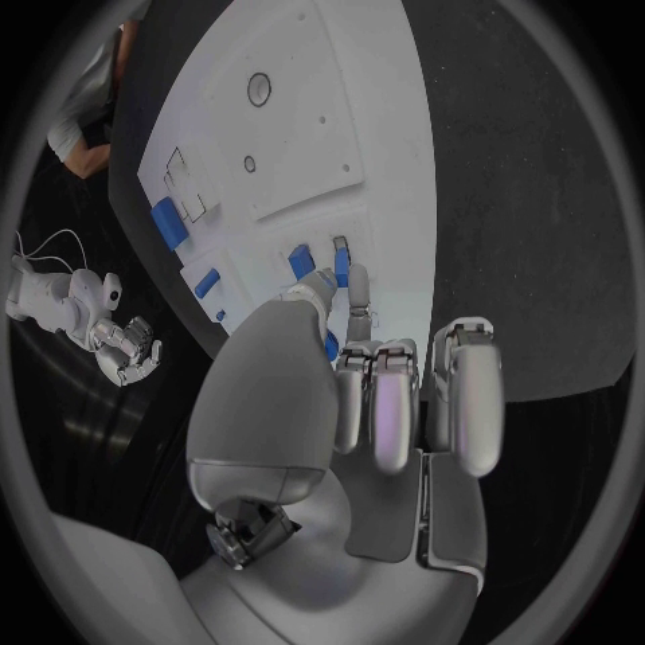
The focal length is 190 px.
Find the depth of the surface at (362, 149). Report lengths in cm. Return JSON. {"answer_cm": 10.0}
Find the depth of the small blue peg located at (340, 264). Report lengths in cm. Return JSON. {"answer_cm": 13.3}
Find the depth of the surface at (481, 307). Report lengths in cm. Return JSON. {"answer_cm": 13.5}
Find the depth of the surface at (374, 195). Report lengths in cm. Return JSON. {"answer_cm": 11.8}
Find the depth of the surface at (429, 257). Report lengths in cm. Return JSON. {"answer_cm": 12.9}
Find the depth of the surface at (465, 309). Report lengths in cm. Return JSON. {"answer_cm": 14.4}
